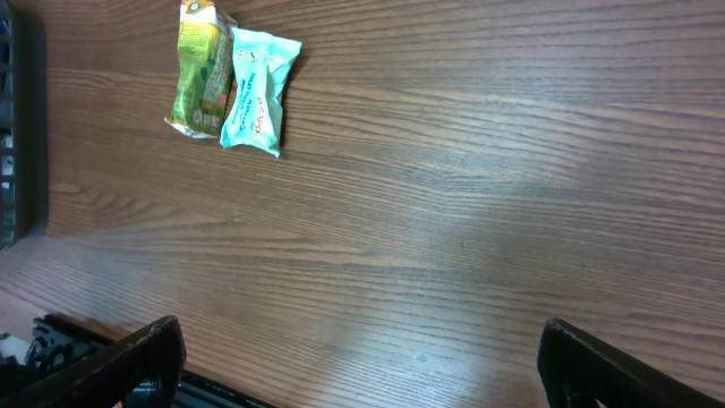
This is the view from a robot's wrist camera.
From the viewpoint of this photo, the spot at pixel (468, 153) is 340mm away.
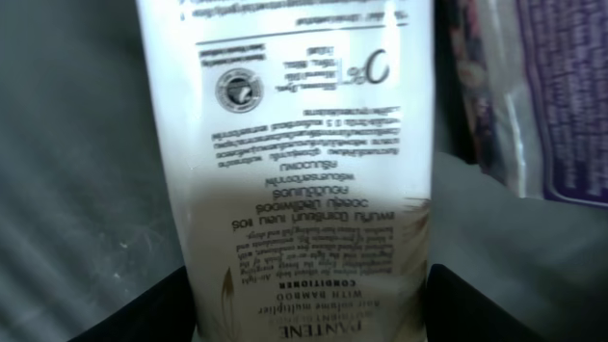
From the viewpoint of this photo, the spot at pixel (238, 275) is 71mm away.
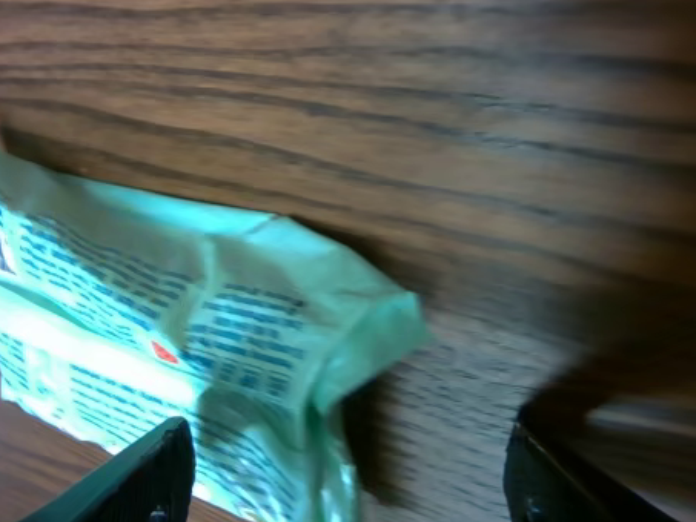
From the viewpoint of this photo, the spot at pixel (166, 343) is 104mm away.
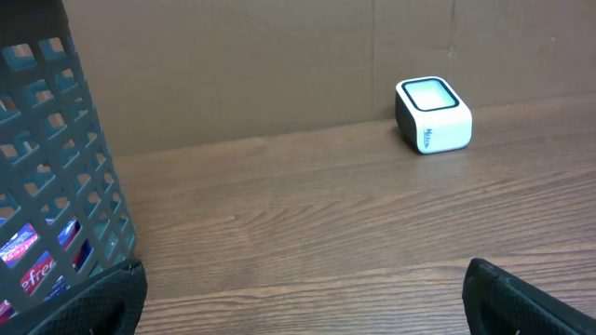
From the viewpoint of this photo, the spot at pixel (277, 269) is 319mm away.
